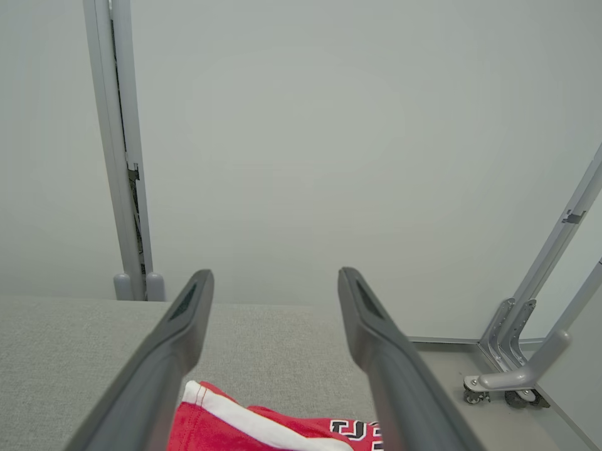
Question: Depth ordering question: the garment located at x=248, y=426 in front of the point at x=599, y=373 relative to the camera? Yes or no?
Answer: Yes.

